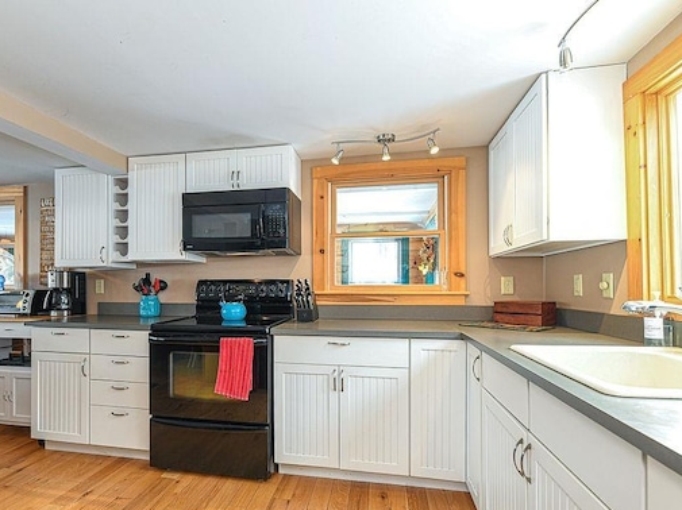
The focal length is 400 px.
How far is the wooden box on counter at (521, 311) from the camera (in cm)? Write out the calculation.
Edge pixels: (493, 312), (556, 314)
Physical size ≈ 36.5 cm
Size in the image = √((556 − 493)² + (314 − 312)²) = 63 px
Distance from the camera = focal length × physical size / size in the image = 400 × 36.5 / 63 = 231.7 cm
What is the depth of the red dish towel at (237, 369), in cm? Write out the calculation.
Edge pixels: (239, 337), (232, 399)
Physical size ≈ 35.3 cm
Size in the image = √((239 − 232)² + (399 − 337)²) = 62 px
Distance from the camera = focal length × physical size / size in the image = 400 × 35.3 / 62 = 227.7 cm
